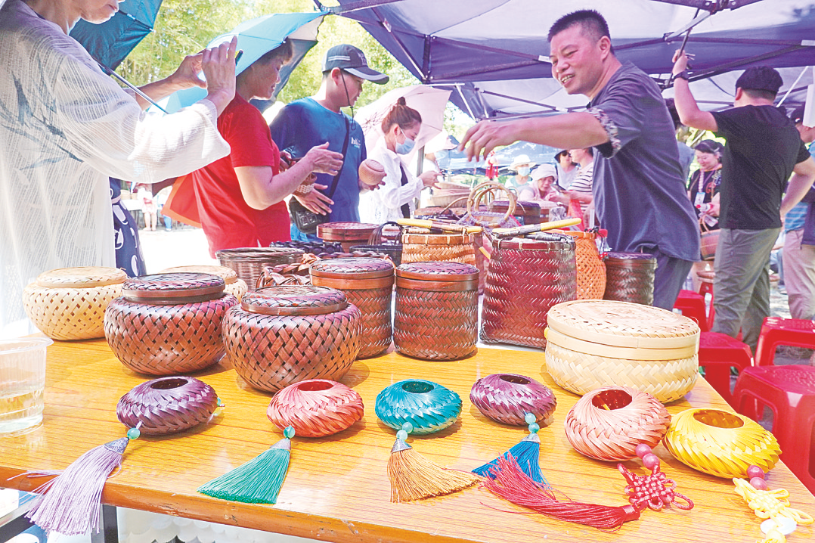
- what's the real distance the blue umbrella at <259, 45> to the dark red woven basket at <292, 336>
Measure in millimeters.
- About 1627 millimetres, straight-line.
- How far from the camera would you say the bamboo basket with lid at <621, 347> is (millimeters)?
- That's 846 millimetres.
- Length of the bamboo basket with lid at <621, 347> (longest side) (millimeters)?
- About 223 millimetres, I think.
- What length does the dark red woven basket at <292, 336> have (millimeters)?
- 194 millimetres end to end.
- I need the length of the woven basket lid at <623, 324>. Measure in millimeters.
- 229 millimetres, roughly.
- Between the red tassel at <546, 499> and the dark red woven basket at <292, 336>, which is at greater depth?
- It would be the dark red woven basket.
